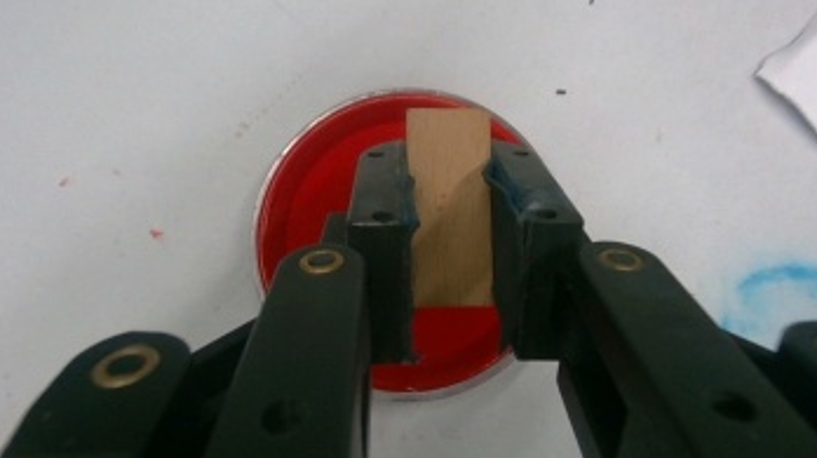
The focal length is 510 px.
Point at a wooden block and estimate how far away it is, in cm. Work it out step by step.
Location: (447, 130)
Edges: (447, 108), (451, 303)
Apparent size = √((451 − 447)² + (303 − 108)²) = 195 px
Real size ≈ 3.6 cm
Distance from the camera = focal length × real size ÷ apparent size = 510 × 3.6 ÷ 195 = 9.4 cm
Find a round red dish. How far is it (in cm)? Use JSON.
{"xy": [308, 184], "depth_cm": 13.4}
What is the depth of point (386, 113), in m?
0.14
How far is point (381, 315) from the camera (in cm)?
8.1
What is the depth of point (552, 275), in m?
0.08
